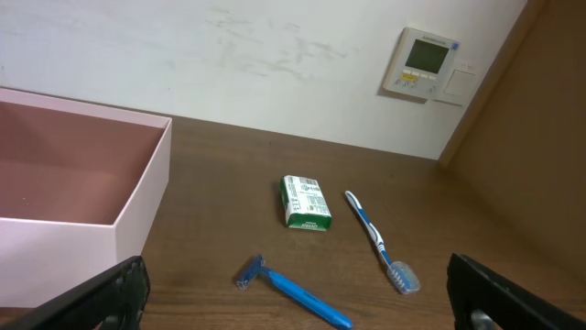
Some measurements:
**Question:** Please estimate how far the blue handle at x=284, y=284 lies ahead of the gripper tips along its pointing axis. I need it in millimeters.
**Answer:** about 141 mm

